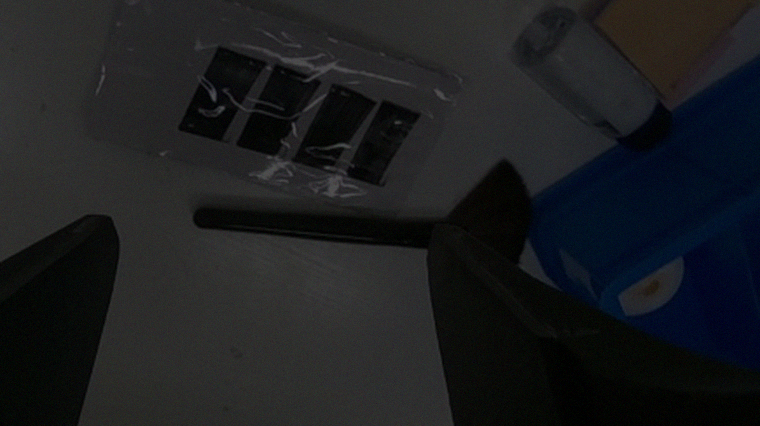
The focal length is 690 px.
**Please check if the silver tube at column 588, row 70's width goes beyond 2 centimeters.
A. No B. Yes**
B

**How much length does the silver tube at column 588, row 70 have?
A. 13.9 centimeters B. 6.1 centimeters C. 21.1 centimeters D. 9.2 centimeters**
D

